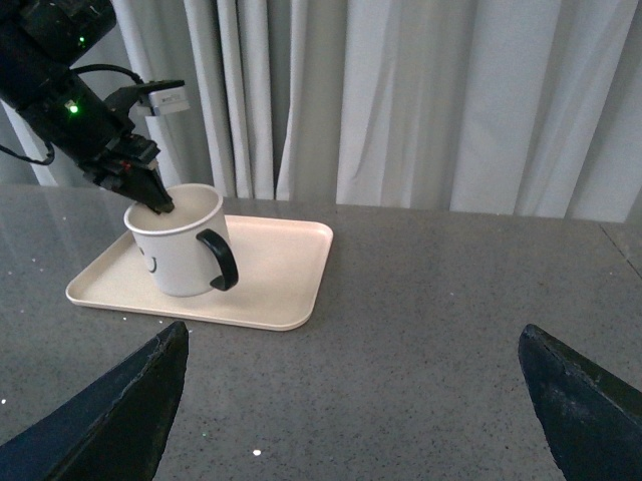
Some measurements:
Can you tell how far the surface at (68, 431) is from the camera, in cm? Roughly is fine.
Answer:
It's 6 centimeters away.
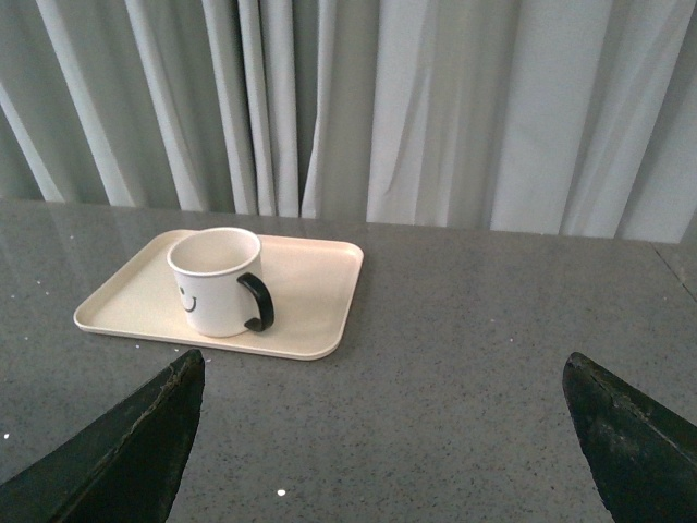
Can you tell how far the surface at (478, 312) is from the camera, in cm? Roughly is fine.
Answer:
It's 50 centimeters away.
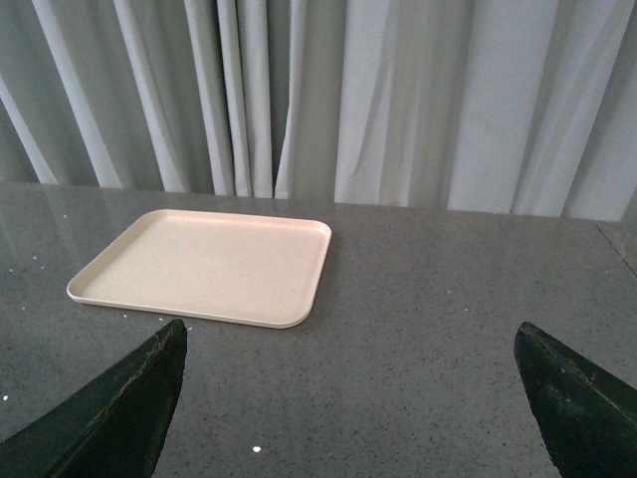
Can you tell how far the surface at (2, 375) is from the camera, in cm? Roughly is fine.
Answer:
It's 39 centimeters away.
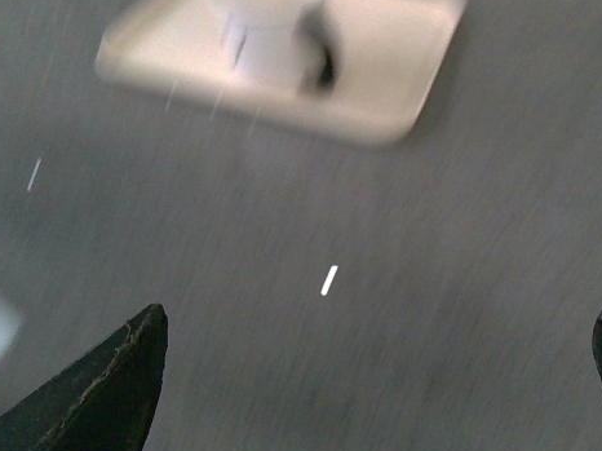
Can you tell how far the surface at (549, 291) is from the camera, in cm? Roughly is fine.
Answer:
It's 32 centimeters away.
